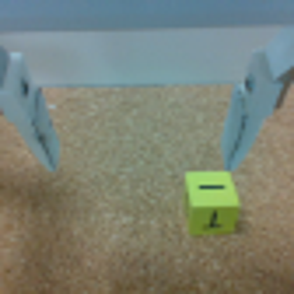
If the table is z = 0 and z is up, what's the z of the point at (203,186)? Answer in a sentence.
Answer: It's 3.4 centimetres up.
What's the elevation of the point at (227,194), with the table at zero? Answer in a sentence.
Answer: It's 3.4 centimetres up.
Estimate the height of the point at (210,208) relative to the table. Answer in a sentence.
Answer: It's 3.2 centimetres up.
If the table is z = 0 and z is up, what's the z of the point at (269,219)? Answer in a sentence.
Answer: Its height is 0.0 centimetres.
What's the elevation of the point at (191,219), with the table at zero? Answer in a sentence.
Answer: Its height is 2.0 centimetres.
